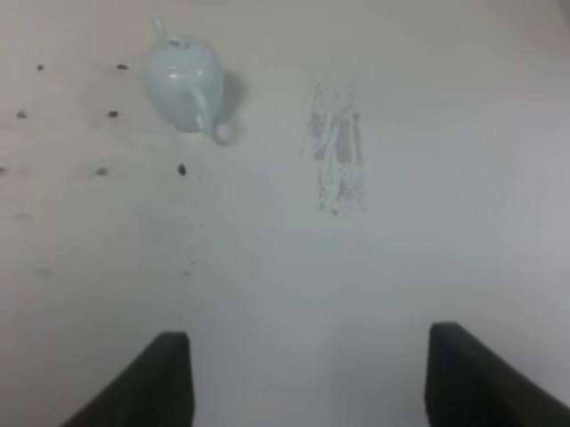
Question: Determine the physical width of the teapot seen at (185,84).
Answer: About 7.0 centimeters.

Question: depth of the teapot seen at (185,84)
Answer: Estimated at 44.7 centimeters.

